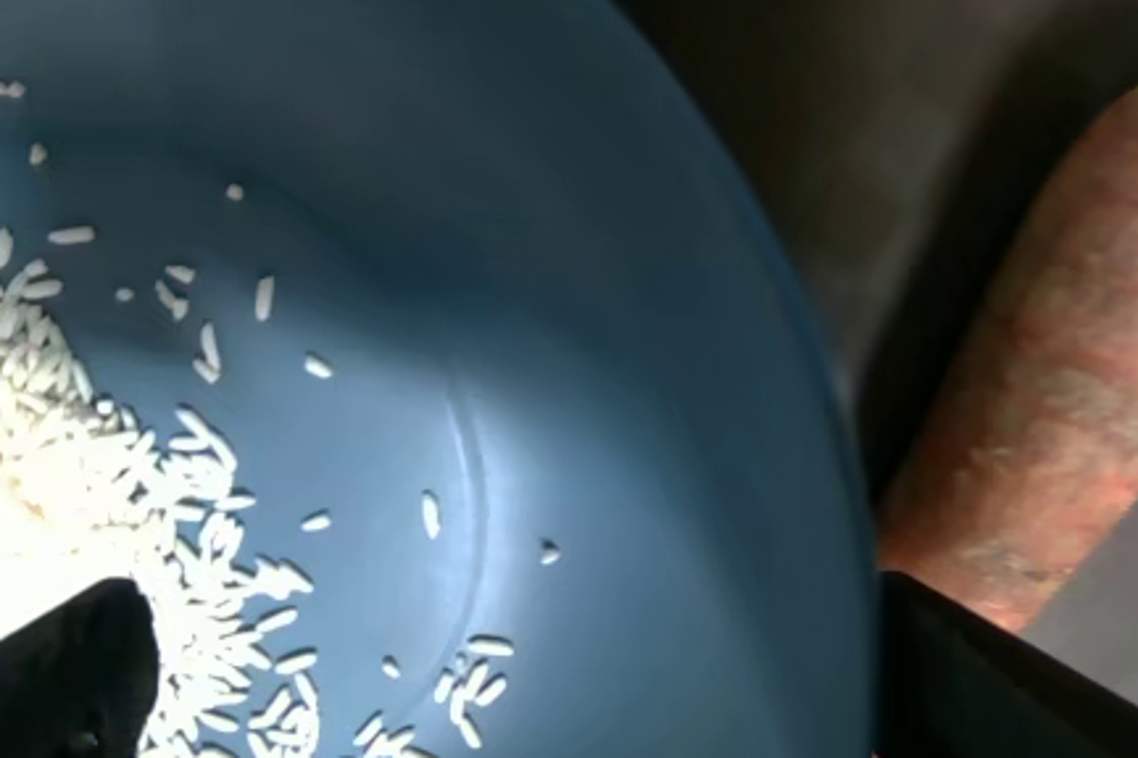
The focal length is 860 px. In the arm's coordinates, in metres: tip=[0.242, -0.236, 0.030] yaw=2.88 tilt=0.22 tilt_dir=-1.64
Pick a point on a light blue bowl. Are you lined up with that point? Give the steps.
Light blue bowl: at (285, 19)
Where the gripper would land: (495, 497)
Offset right in the image ≈ -0.026 m
Offset up in the image ≈ 0.067 m
Image right, in the arm's axes = (cos(yaw), sin(yaw)) = (cos(2.88), sin(2.88)) = (-0.966, 0.259)
Image up, in the arm's axes = (-sin(yaw), cos(yaw)) = (-0.259, -0.966)
Move = offset right × image right + offset up × image up = -0.026 × (-0.966, 0.259) + 0.067 × (-0.259, -0.966) = (0.008, -0.071) m
Target = tip + move = (0.242, -0.236) + (0.008, -0.071) = (0.250, -0.307) m
Length of the move = √(0.008² + (-0.071)²) = 0.071 m
Lined up (within 0.02 m)? 0.071 ≥ 0.02, so no
